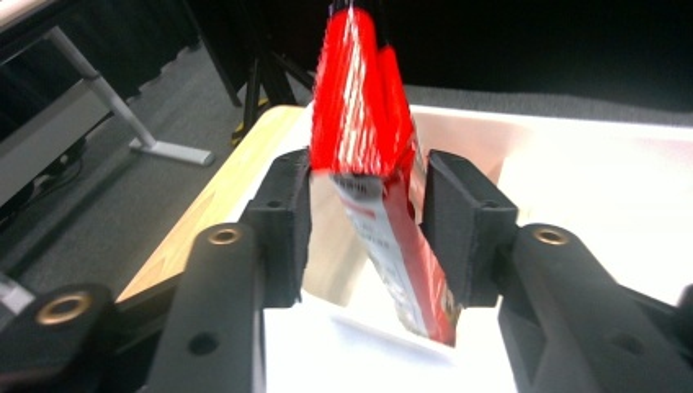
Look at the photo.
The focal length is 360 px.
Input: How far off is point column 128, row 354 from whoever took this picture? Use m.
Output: About 0.066 meters.
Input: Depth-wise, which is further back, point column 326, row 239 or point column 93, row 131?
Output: Point column 93, row 131.
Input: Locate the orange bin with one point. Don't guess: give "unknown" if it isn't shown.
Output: unknown
